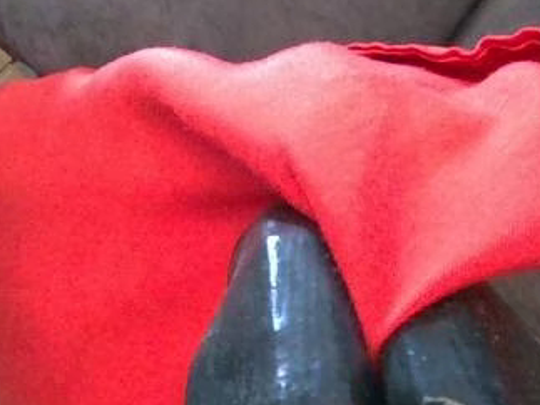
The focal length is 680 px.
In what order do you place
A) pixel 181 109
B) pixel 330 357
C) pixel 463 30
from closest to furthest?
pixel 330 357 < pixel 181 109 < pixel 463 30

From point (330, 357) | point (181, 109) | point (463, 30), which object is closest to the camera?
point (330, 357)

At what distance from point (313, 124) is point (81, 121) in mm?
63

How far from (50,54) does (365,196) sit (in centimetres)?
26.8

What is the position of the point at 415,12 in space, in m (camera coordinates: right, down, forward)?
(0.062, -0.081, 0.293)

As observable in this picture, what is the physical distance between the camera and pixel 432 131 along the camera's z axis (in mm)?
75

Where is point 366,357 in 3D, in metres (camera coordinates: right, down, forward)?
(0.008, 0.013, 0.058)

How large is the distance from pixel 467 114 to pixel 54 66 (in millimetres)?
265

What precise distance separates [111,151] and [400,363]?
0.075 meters

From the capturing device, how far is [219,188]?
0.327ft

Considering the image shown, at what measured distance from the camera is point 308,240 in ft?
0.214

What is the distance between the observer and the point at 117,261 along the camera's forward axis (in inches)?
4.54

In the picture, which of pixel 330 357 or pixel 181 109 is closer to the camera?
pixel 330 357

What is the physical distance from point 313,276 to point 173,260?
0.052m

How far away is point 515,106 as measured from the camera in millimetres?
76

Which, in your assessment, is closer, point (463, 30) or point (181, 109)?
point (181, 109)

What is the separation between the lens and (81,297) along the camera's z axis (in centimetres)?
11.9

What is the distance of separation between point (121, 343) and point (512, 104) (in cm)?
7.2

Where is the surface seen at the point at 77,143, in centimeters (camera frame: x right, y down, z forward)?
(-3.5, -1.1, 12.4)

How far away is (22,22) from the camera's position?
30.7 centimetres

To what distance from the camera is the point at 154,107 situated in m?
0.109

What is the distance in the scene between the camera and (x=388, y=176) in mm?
70
